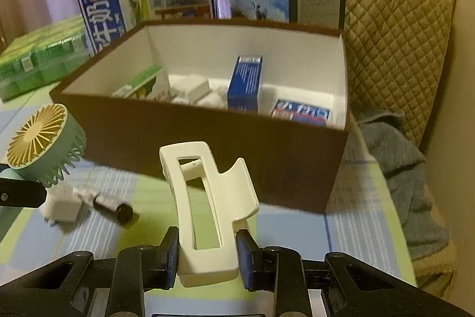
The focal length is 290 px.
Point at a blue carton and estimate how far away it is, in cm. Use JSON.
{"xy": [242, 96], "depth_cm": 35.1}
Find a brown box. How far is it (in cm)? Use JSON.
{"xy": [291, 159], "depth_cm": 25.3}
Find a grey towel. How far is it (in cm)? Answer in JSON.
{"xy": [401, 161], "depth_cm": 58.2}
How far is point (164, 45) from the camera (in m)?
0.491
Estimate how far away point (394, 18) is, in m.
0.532
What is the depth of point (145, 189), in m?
0.352
